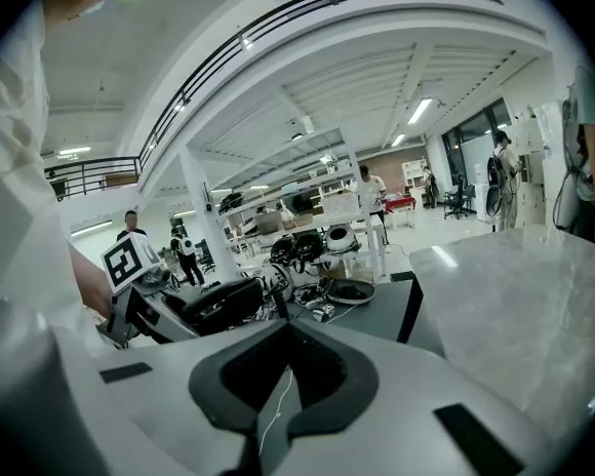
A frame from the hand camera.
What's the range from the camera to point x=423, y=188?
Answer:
426.0 centimeters.
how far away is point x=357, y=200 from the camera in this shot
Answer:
134.4 centimeters.
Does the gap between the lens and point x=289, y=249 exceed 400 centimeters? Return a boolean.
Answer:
False
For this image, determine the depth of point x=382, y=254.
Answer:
194.8 centimeters.
